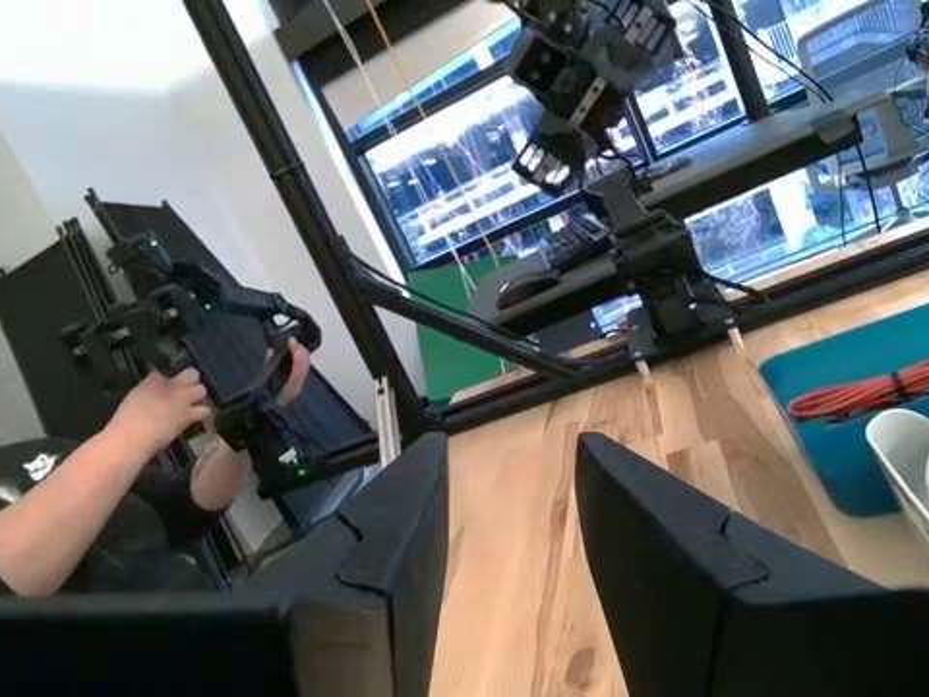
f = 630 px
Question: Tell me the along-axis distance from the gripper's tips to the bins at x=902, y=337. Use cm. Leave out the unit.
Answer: 30.9

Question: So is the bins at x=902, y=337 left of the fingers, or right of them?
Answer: right

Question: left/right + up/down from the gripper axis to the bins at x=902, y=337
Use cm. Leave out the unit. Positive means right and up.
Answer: (29.3, -8.7)

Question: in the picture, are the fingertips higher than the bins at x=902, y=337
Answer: no

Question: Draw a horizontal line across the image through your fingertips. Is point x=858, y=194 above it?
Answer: yes

